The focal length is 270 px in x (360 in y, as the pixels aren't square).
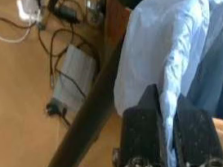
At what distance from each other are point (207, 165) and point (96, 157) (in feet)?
3.21

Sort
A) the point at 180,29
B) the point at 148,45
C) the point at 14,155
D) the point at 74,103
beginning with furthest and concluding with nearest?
the point at 74,103 → the point at 14,155 → the point at 148,45 → the point at 180,29

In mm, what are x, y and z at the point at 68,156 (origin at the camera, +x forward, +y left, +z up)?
(473, 75, -98)

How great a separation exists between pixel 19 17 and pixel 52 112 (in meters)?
0.38

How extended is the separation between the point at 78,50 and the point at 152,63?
1090mm

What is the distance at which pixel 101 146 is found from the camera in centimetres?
106.6

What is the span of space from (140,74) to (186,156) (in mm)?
62

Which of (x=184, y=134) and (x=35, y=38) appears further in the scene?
(x=35, y=38)

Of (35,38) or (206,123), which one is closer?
(206,123)

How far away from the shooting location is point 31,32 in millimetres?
1187

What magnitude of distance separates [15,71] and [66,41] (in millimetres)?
279

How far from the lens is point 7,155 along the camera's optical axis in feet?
2.93

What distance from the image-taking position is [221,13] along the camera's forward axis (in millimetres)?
149

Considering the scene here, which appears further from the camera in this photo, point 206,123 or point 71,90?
point 71,90

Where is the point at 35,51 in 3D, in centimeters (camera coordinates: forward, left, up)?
(115.0, 31.2, 9.8)

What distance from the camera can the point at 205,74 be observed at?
185 mm

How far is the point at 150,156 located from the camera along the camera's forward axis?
3.55 inches

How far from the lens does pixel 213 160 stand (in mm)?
80

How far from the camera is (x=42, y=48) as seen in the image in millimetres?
1176

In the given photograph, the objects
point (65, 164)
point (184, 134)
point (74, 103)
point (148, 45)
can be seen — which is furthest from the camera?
point (74, 103)

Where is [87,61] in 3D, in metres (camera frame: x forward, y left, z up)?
(1.199, 0.104, 0.072)

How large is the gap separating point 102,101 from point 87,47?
3.003 feet

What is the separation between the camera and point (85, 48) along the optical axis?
1292 mm
